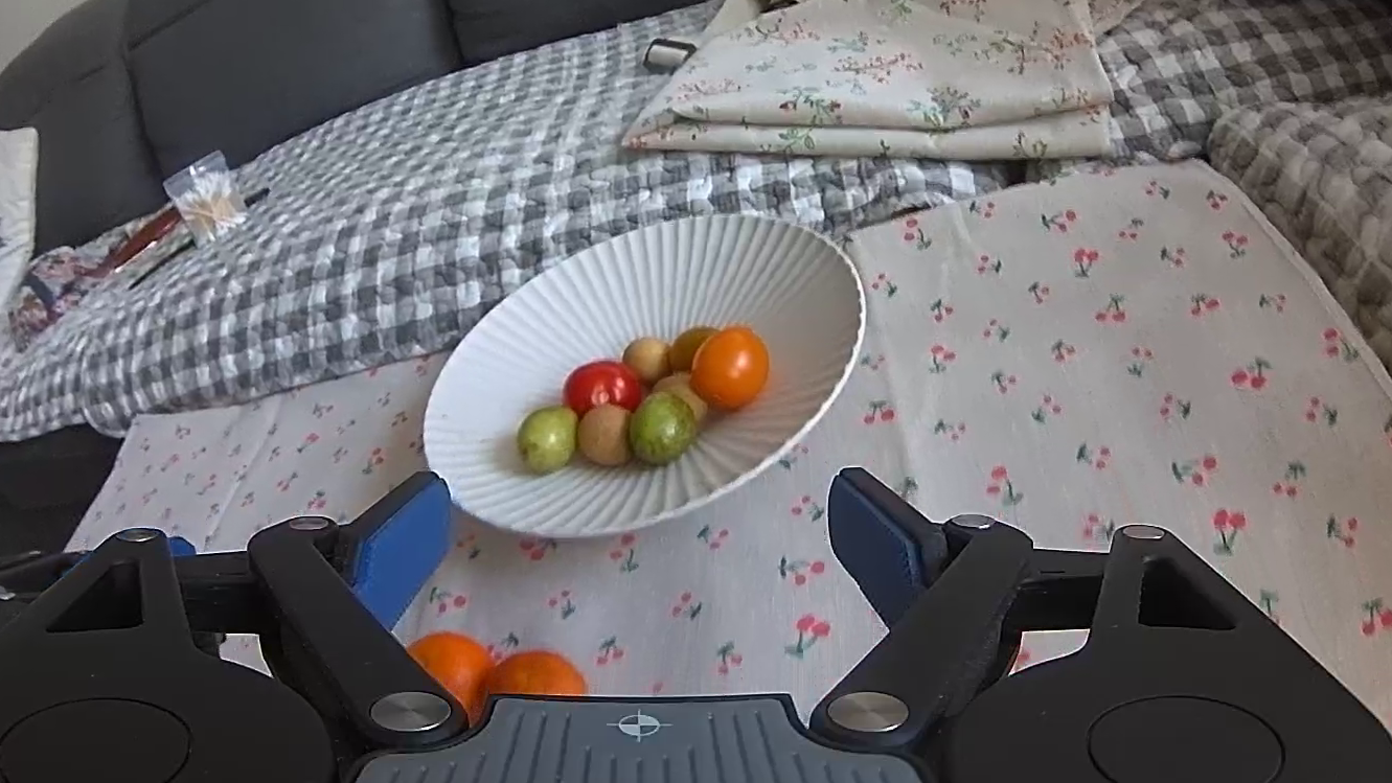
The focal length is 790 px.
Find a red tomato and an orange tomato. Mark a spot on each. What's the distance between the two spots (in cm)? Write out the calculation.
Red tomato: at (601, 383), depth ≈ 36.0 cm
Orange tomato: at (730, 368), depth ≈ 33.4 cm
Offset across the image ≈ 5.7 cm
Depth offset = 36.0 - 33.4 = 2.6 cm
Straight-line distance = √(offset across the image² + depth offset²) = √(5.7² + 2.6²) = 6.3 cm
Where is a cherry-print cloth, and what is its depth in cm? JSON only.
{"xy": [1090, 354], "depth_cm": 29.6}
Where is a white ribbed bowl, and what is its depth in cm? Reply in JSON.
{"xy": [776, 278], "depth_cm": 38.6}
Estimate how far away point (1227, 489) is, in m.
0.215
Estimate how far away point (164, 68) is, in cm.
104.6
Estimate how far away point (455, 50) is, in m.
0.983
